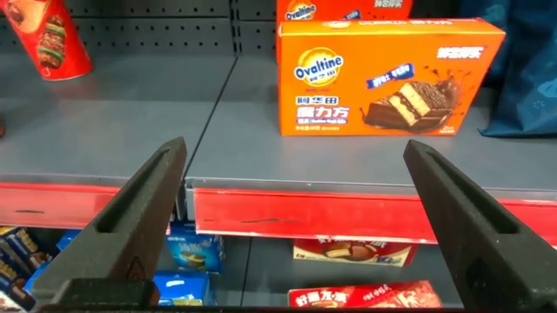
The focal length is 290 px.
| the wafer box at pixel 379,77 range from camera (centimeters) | 25.5 |
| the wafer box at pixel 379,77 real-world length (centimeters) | 18.1 |
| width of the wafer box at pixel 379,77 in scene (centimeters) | 10.7 |
